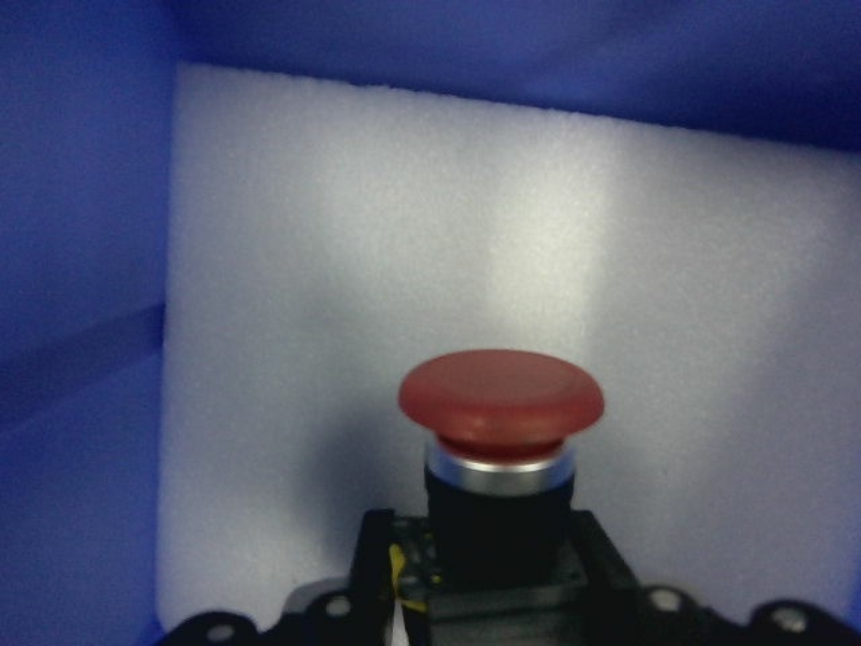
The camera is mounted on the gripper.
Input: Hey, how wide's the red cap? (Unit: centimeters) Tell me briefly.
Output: Something like 4.3 cm.
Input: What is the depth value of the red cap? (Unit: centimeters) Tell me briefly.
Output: Approximately 12.3 cm.
